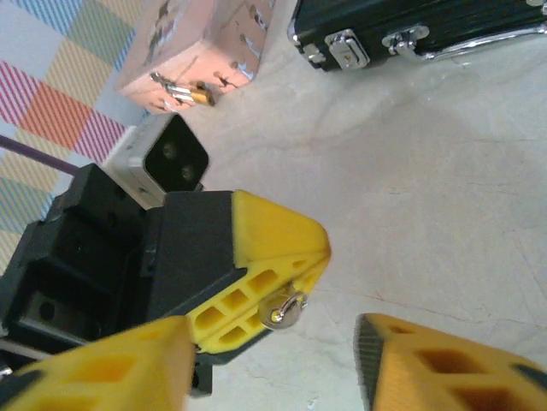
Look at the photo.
- Which horizontal direction in the frame should the gripper slide to get away from the pink box located at (197, 43)?
- Right
- The padlock is where the key needs to go. Does it have to move closer to the camera or farther from the camera?
- Farther
- is the claw on the left of the padlock? Answer yes or no.
- No
- Tell me whether the pink box located at (197, 43) has to head closer to the camera or farther from the camera to reach the key.
- Closer
- Does the key fall inside a 1.7 inches band around the gripper's pointing axis? (Note: this means at most that distance away.)
Answer yes or no.
- Yes
- On the screen, to get to the key, which vertical direction does the pink box located at (197, 43) need to take?
- Down
